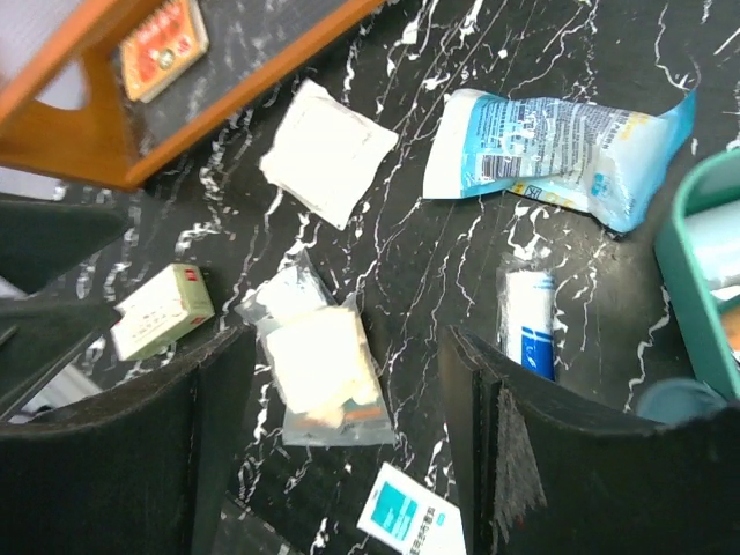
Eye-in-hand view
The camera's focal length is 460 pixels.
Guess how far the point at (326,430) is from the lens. Somewhere near 0.370 m.
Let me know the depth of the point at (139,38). 0.488 m.
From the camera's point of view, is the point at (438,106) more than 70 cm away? No.
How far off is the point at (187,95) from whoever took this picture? 0.469 m from the camera.
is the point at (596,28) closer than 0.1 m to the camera No.
